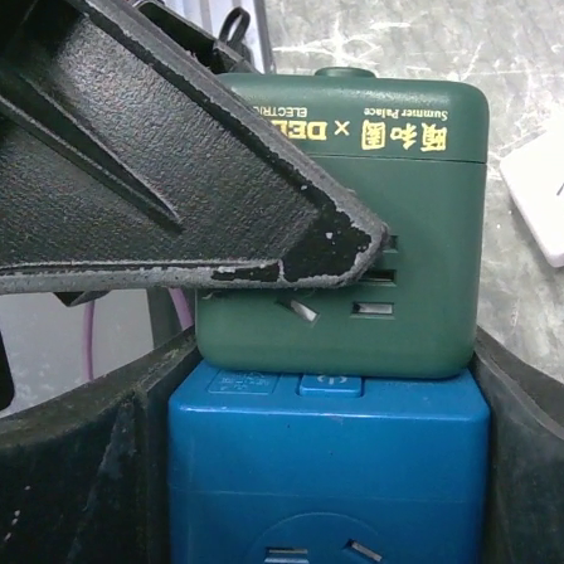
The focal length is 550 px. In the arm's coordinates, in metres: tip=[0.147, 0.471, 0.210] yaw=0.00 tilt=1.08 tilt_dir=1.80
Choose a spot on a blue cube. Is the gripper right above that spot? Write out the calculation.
Blue cube: pixel (329, 463)
Spot straight below the gripper: (478, 340)
Offset right in the image: about 0.021 m, after correcting for the viewing angle (in raw pixels, the point is left of the landing spot)
Offset up in the image: about -0.026 m
Image right, in the arm's axes = (cos(yaw), sin(yaw)) = (cos(0.00), sin(0.00)) = (1.000, 0.000)
Image up, in the arm's axes = (-sin(yaw), cos(yaw)) = (0.000, 1.000)
Move = offset right * image right + offset up * image up = 0.021 * (1.000, 0.000) + (-0.026) * (0.000, 1.000) = (0.021, -0.026) m
Target = tip + move = (0.147, 0.471) + (0.021, -0.026) = (0.168, 0.445) m
Length of the move = sqrt(0.021^2 + (-0.026)^2) = 0.033 m
Lined up (within 0.02 m)? 0.033 >= 0.02, so no
